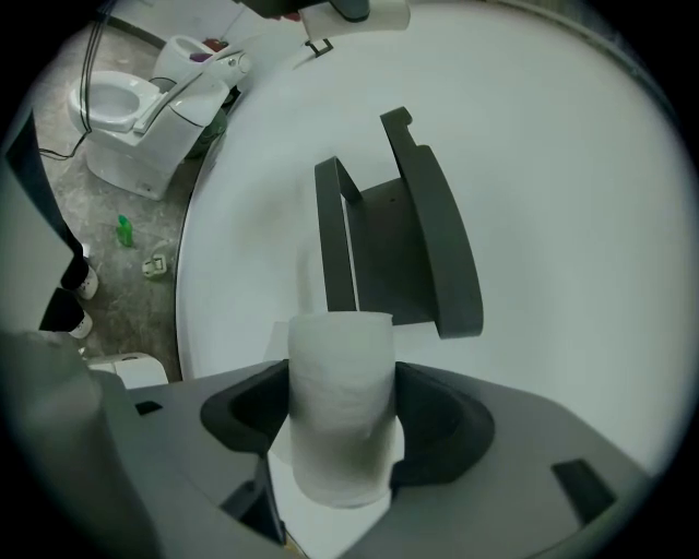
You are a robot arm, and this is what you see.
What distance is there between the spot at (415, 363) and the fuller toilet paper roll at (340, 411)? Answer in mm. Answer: 115mm
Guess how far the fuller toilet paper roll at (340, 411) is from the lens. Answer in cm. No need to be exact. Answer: 7cm
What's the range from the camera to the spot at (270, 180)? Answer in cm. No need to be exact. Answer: 30cm
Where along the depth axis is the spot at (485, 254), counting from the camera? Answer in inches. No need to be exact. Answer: 5in
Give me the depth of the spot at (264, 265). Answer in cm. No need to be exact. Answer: 28cm
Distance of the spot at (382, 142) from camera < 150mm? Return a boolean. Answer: false
